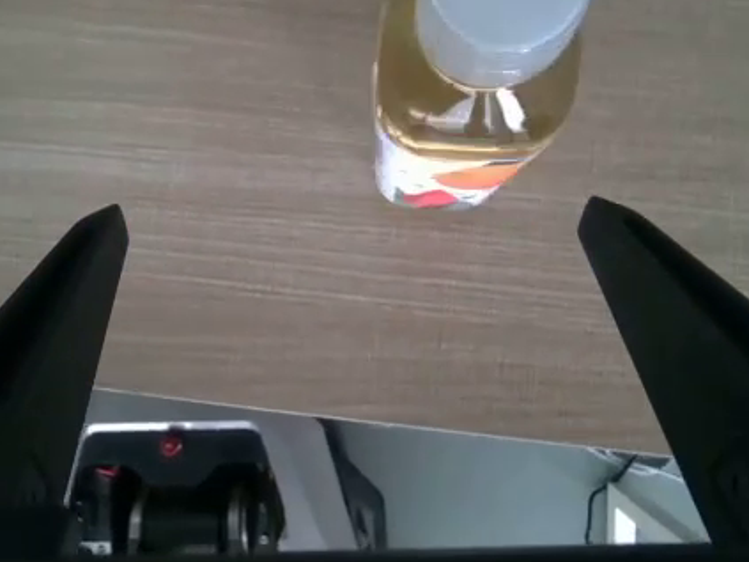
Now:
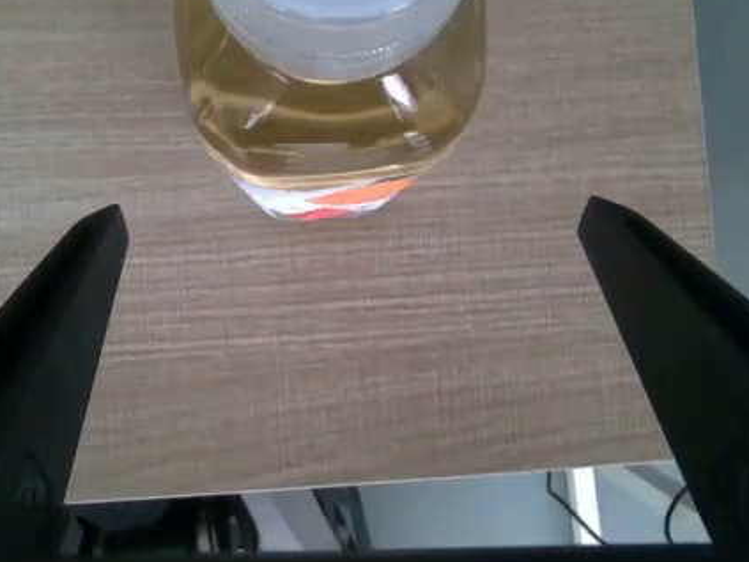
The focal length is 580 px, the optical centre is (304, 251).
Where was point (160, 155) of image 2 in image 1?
[306, 142]
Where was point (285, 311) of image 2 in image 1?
[386, 279]
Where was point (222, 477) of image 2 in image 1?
[314, 402]
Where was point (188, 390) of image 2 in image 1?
[299, 329]
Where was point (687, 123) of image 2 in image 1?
out of view
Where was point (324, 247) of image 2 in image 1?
[425, 233]
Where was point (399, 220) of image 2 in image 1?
[489, 221]
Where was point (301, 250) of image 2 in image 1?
[406, 233]
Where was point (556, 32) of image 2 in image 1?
[643, 88]
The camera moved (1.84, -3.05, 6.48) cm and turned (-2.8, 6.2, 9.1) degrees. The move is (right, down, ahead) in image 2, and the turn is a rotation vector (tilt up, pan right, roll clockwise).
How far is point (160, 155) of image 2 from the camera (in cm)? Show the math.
Same point in image 1: (306, 142)
Lens distortion: small
With the camera's turn undone = (306, 142) rotated by (2.8, -6.2, -9.1) degrees = (223, 118)
Parallax in x = 223 - 160 = 63 px
Pixels from centre = 223 - 304 = -81 px
Depth = (focal length · move right - pixels from centre · move ahead) / parallax = (580 · 1.84 - (-81) · 6.48) / 63 = (1067.2 - (-524.88)) / 63 = 1592.08 / 63 = 25.3 cm
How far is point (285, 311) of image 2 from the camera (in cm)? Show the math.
Same point in image 1: (386, 279)
Lens distortion: small
With the camera's turn undone = (386, 279) rotated by (2.8, -6.2, -9.1) degrees = (324, 242)
Parallax in y = 242 - 311 = -69 px
Pixels from centre = 242 - 251 = -9 px
Depth = (focal length · move down - pixels from centre · move ahead) / parallax = (580 · (-3.05) - (-9) · 6.48) / (-69) = (-1769 - (-58.32)) / (-69) = -1710.68 / (-69) = 24.8 cm
